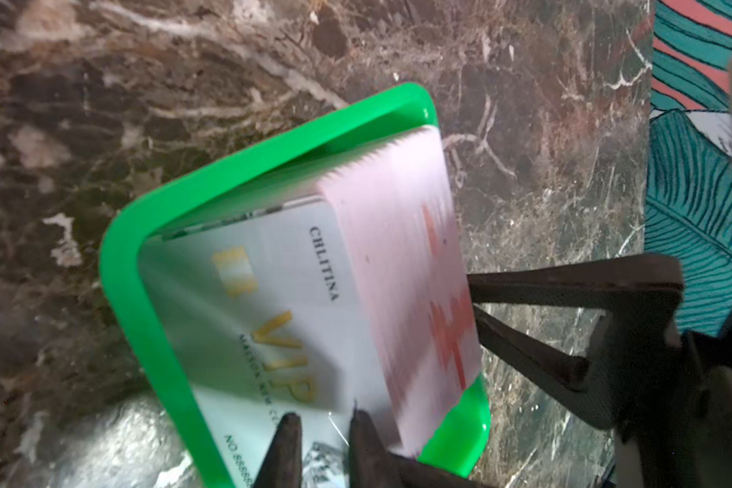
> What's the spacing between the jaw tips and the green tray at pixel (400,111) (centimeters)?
8.0 centimetres
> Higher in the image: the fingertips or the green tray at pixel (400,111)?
the green tray at pixel (400,111)
